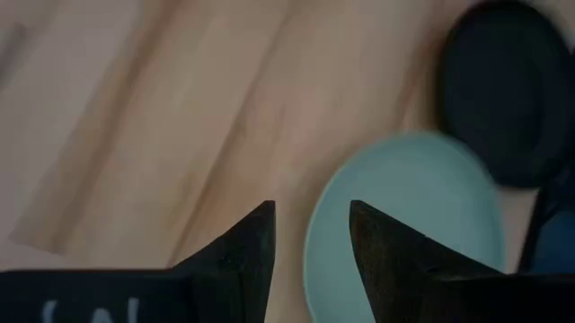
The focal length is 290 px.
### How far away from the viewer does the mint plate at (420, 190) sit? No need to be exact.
29 cm

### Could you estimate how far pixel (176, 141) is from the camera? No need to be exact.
21 cm

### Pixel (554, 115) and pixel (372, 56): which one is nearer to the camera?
pixel (372, 56)

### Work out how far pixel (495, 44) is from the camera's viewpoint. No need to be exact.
32 cm

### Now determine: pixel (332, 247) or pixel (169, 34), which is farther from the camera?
pixel (332, 247)

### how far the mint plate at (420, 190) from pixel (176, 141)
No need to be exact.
23 cm

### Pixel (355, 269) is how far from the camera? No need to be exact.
26 cm

